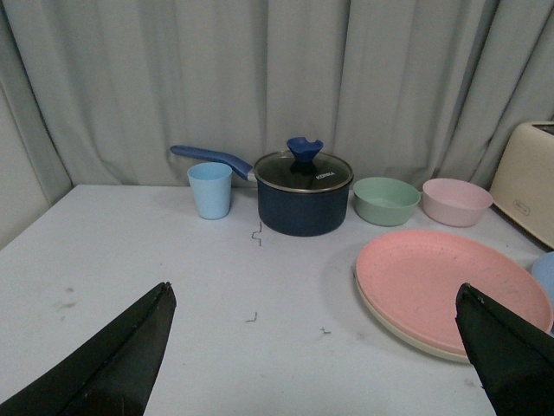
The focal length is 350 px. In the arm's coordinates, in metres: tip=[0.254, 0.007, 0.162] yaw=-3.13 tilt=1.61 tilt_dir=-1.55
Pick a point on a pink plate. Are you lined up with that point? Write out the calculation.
Pink plate: pixel (450, 281)
Where the gripper would land if lowered vertically: below the image
Offset right in the image ≈ 0.237 m
Offset up in the image ≈ 0.295 m
Image right, in the arm's axes = (cos(yaw), sin(yaw)) = (cos(-3.13), sin(-3.13)) = (-1.000, -0.012)
Image up, in the arm's axes = (-sin(yaw), cos(yaw)) = (0.012, -1.000)
Move = offset right · image right + offset up · image up = 0.237 · (-1.000, -0.012) + 0.295 · (0.012, -1.000) = (-0.233, -0.298) m
Goal = tip + move = (0.254, 0.007) + (-0.233, -0.298) = (0.021, -0.291) m
Distance to move = √((-0.233)² + (-0.298)²) = 0.378 m
Lined up (within 0.02 m)? 0.378 ≥ 0.02, so no
